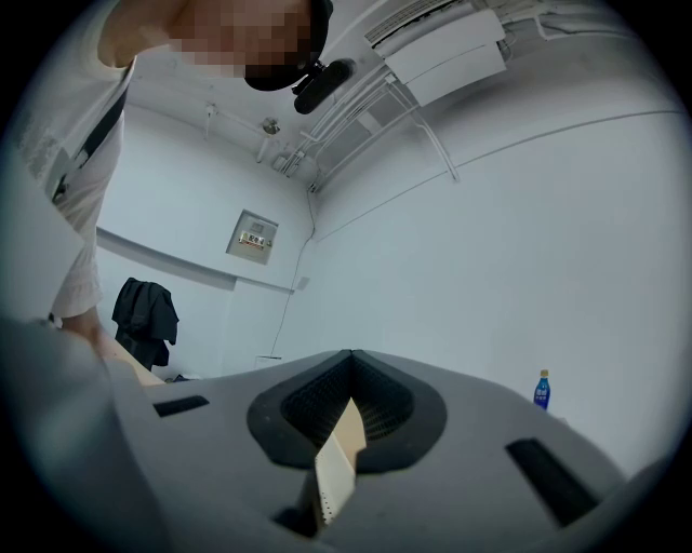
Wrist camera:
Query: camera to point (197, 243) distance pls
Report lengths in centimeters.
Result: 126.1 centimeters.
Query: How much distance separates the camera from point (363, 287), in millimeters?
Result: 1197 millimeters.
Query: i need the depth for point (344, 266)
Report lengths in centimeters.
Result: 145.8 centimeters.
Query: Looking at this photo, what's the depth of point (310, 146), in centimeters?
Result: 166.3 centimeters.
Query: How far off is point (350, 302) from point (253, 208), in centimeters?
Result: 158.3 centimeters.
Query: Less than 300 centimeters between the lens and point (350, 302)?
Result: Yep.
